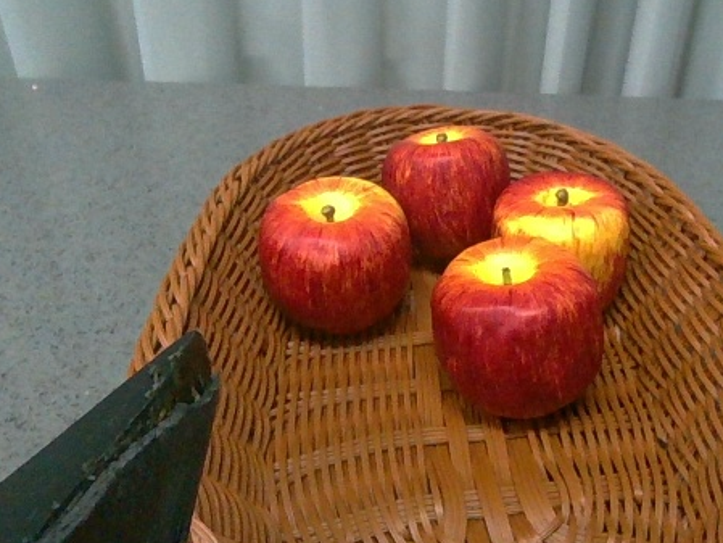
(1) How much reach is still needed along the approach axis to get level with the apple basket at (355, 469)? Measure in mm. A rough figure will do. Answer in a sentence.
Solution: The approach-axis offset between the TCP and the apple basket is 86 millimeters.
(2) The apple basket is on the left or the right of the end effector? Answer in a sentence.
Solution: From the hand's current position, the apple basket is to the left.
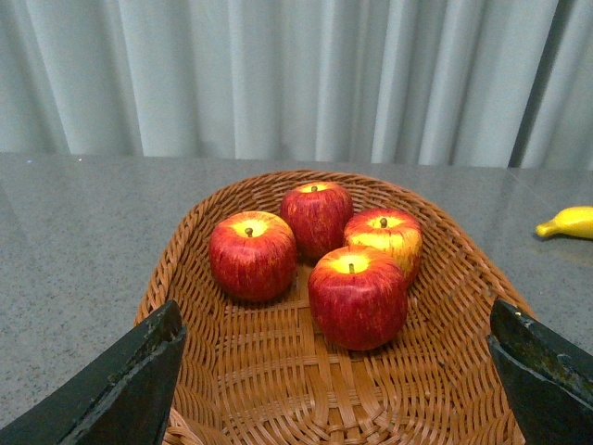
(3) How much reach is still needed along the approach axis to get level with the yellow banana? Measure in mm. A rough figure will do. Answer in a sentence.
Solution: The approach-axis offset between the TCP and the yellow banana is 289 millimeters.
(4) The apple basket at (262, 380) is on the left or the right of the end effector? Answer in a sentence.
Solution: From the hand's current position, the apple basket is to the left.
